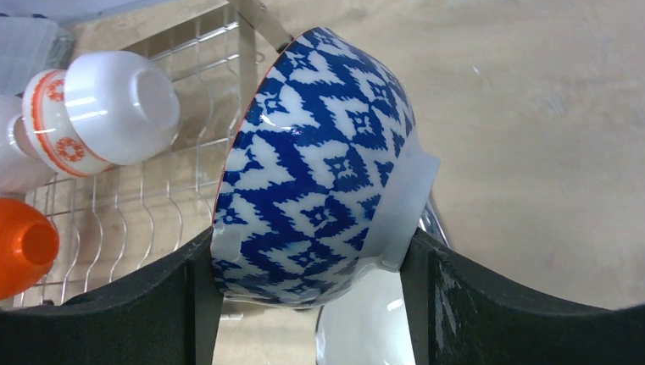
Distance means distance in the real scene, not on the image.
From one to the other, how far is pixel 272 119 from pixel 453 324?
68 mm

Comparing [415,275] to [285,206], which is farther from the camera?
[415,275]

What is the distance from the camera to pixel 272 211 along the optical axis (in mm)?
98

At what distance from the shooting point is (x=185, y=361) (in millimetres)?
92

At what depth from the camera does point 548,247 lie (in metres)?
0.27

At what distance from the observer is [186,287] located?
0.305 ft

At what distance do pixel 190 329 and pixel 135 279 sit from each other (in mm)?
21

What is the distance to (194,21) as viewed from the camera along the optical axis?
14.67 inches

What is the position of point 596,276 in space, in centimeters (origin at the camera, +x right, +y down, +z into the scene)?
(18.8, 6.5, 25.1)

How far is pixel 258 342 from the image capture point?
34.3cm

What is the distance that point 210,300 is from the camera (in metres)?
0.11

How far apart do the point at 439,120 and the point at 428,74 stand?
0.04m

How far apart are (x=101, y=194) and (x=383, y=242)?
0.48 metres

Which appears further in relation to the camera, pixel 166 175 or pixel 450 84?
pixel 166 175

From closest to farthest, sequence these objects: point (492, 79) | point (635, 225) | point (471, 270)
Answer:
point (471, 270) → point (635, 225) → point (492, 79)

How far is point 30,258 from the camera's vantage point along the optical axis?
0.38 m

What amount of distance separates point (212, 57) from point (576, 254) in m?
0.42

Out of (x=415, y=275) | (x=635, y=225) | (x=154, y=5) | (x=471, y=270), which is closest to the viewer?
(x=471, y=270)

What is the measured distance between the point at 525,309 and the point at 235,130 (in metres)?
0.38

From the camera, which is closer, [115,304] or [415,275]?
[115,304]

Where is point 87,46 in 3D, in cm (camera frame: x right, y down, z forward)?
(-36.2, -21.0, 56.1)

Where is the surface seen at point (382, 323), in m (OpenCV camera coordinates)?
(0.038, 0.090, 0.234)

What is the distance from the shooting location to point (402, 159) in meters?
0.11
